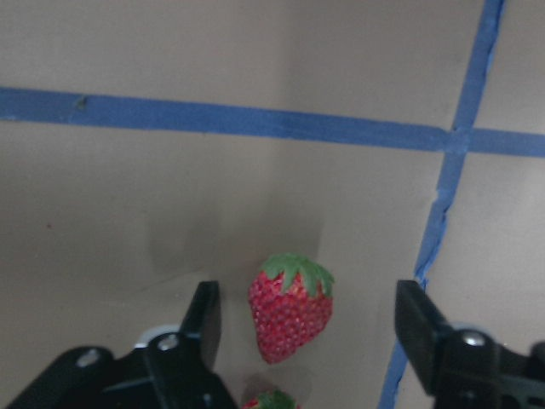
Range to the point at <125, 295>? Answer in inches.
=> approximately 5.9 inches
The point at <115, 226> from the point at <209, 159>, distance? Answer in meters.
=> approximately 0.041 meters
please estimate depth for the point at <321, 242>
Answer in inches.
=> approximately 6.3 inches
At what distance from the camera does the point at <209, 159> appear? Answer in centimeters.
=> approximately 13.9 centimeters
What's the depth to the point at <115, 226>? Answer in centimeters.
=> approximately 13.9 centimeters
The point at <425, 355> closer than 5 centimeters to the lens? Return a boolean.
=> false
